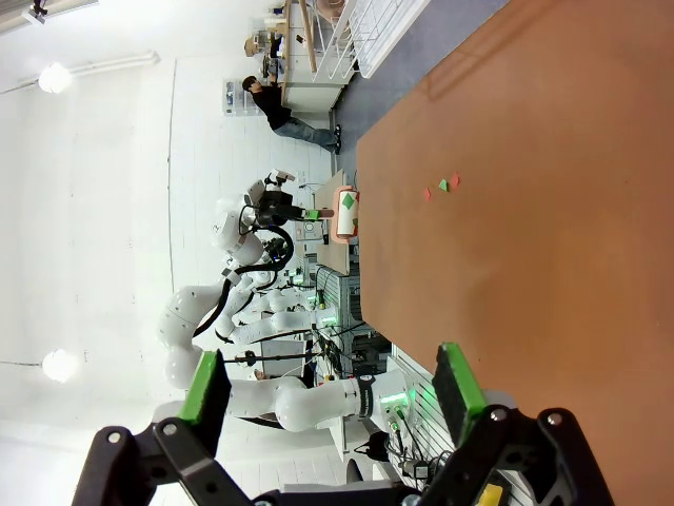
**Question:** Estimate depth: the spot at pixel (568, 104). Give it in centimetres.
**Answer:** About 35.5cm.

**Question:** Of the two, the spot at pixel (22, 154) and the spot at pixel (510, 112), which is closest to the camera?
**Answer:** The spot at pixel (510, 112).

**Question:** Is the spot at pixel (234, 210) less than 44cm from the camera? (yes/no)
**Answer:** No.

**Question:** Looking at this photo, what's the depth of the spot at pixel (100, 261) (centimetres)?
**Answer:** About 302.0cm.

